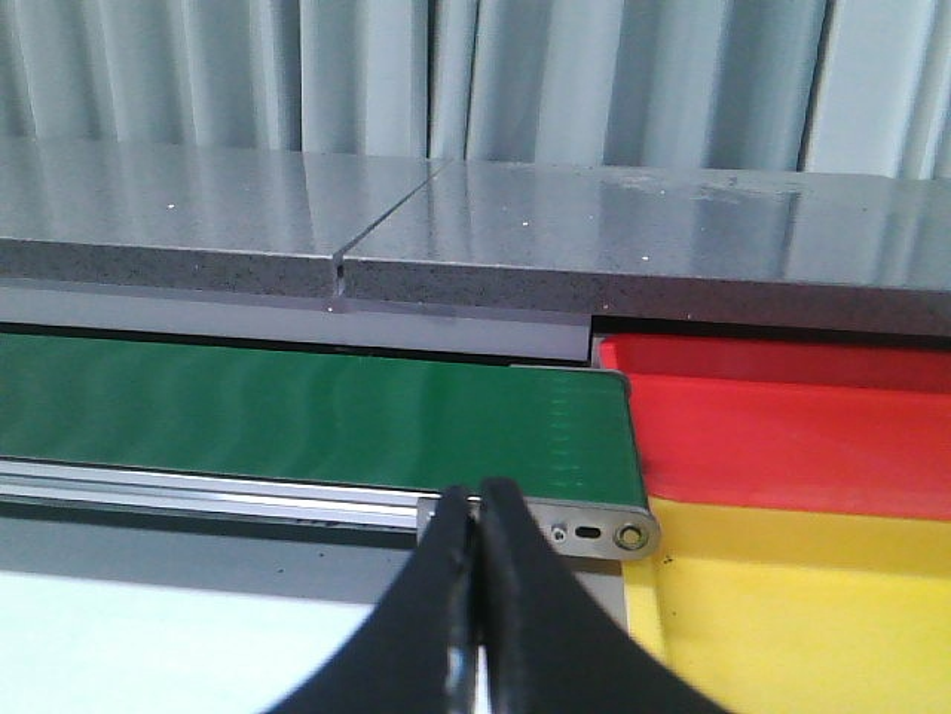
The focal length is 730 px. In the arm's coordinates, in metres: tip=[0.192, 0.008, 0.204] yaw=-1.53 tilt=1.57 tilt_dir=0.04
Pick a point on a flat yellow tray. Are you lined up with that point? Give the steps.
Flat yellow tray: pixel (803, 609)
Going straight down, the gripper lands: below the image
Offset right in the image ≈ 0.159 m
Offset up in the image ≈ 0.206 m
Image right, in the arm's axes = (cos(yaw), sin(yaw)) = (cos(-1.53), sin(-1.53)) = (0.041, -0.999)
Image up, in the arm's axes = (-sin(yaw), cos(yaw)) = (0.999, 0.041)
Move = offset right × image right + offset up × image up = 0.159 × (0.041, -0.999) + 0.206 × (0.999, 0.041) = (0.212, -0.150) m
New position = tip + move = (0.192, 0.008) + (0.212, -0.150) = (0.404, -0.142) m
Length of the move = √(0.212² + (-0.150)²) = 0.260 m
Lined up (within 0.02 m)? 0.260 ≥ 0.02, so no
